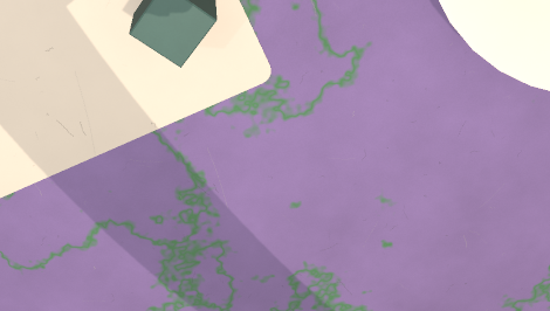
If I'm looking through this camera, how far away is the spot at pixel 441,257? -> About 0.460m
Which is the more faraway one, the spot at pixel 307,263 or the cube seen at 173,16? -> The spot at pixel 307,263
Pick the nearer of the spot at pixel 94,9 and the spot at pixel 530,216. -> The spot at pixel 94,9
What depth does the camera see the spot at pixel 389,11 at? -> About 0.363m
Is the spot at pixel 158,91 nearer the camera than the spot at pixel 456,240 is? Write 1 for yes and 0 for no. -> 1
